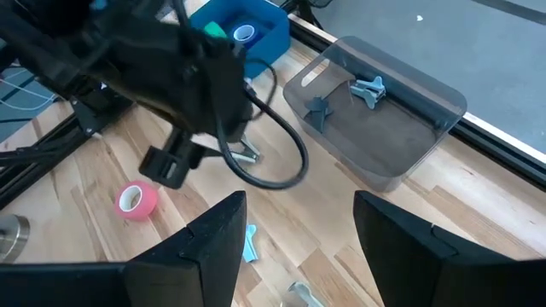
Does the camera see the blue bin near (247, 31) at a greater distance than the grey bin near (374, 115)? Yep.
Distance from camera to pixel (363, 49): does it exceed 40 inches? Nope.
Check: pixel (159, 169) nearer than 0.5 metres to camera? Yep.
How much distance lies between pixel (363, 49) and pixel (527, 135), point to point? 1200 millimetres.
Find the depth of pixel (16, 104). 2266 millimetres.
